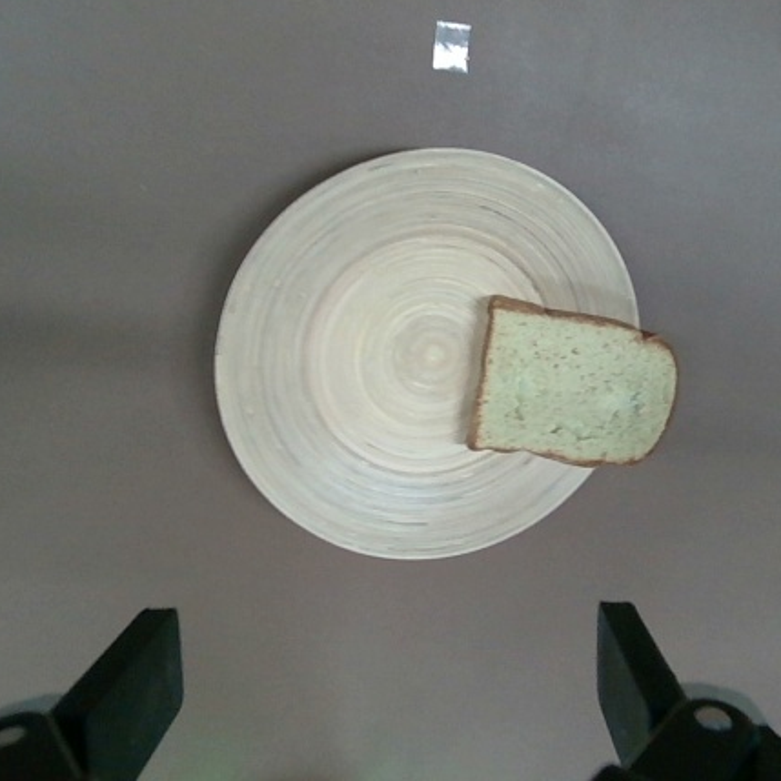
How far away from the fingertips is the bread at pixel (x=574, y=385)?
36.5 cm.
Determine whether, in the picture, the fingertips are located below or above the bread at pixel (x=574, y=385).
Below.
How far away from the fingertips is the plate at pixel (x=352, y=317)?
34.9 cm.
